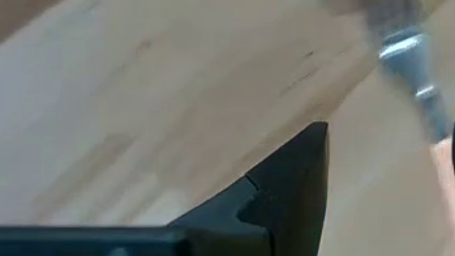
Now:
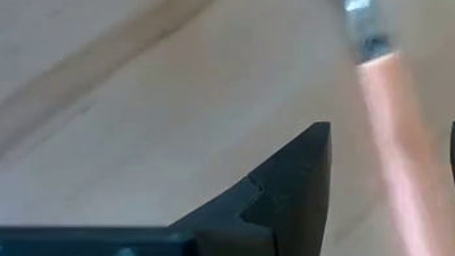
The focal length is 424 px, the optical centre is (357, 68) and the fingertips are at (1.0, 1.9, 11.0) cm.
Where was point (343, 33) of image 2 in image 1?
[421, 125]
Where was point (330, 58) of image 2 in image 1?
[412, 143]
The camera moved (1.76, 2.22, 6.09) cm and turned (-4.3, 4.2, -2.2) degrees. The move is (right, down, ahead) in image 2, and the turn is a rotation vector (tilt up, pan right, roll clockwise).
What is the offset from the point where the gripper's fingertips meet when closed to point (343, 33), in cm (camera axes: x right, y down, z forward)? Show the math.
Same point in image 1: (421, 125)
Lens distortion: small
Without the rotation = (421, 125) rotated by (4.3, -4.2, 2.2) degrees = (388, 94)
Shift in y = 94 − 33 = 61 px
Pixels from centre = 94 − 68 = 26 px
Depth = (focal length × move down − pixels from centre × move ahead) / shift = (424 × 2.22 − 26 × 6.09) / 61 = (941.28 − 158.34) / 61 = 782.94 / 61 = 12.8 cm
Right of the camera = (x − centre x) × depth / focal length = (343 − 357) × 12.8 / 424 = -0.4 cm
Down from the camera = (y − centre y) × depth / focal length = (33 − 68) × 12.8 / 424 = -1.1 cm
Offset = (right, down, depth) − fingertips = (-0.4, -1.1, 12.8) − (1.0, 1.9, 11.0) = (-1.4, -3.0, 1.8) cm
Would closing now pinch that exact spot? no
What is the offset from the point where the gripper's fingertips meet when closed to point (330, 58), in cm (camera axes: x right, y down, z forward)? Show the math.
Same point in image 1: (412, 143)
Lens distortion: small
Without the rotation = (412, 143) rotated by (4.3, -4.2, 2.2) degrees = (378, 112)
Shift in y = 112 − 58 = 54 px
Pixels from centre = 112 − 68 = 44 px
Depth = (focal length × move down − pixels from centre × move ahead) / shift = (424 × 2.22 − 44 × 6.09) / 54 = (941.28 − 267.96) / 54 = 673.32 / 54 = 12.5 cm
Right of the camera = (x − centre x) × depth / focal length = (330 − 357) × 12.5 / 424 = -0.8 cm
Down from the camera = (y − centre y) × depth / focal length = (58 − 68) × 12.5 / 424 = -0.3 cm
Offset = (right, down, depth) − fingertips = (-0.8, -0.3, 12.5) − (1.0, 1.9, 11.0) = (-1.8, -2.2, 1.5) cm
Would closing now pinch that exact spot? no
